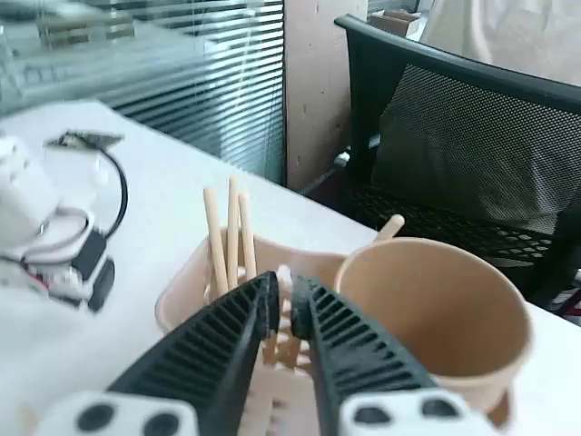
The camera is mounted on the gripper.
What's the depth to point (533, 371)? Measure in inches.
15.2 in
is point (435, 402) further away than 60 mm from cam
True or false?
True
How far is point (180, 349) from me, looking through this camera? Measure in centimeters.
9.5 cm
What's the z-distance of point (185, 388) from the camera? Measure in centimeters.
8.3 cm
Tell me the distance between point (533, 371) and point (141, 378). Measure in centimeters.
41.4 cm
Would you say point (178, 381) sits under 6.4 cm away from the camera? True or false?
False
